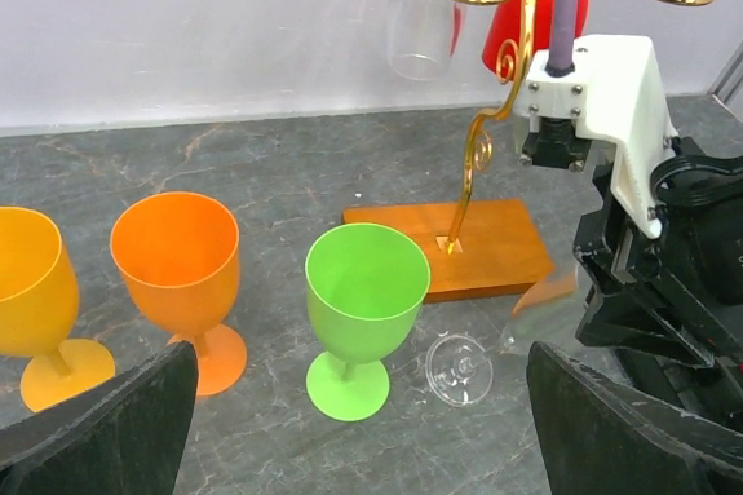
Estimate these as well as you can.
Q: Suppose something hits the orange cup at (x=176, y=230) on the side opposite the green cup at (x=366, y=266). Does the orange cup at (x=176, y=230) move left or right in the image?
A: right
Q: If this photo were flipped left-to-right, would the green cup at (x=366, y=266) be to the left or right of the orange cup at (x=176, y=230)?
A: left
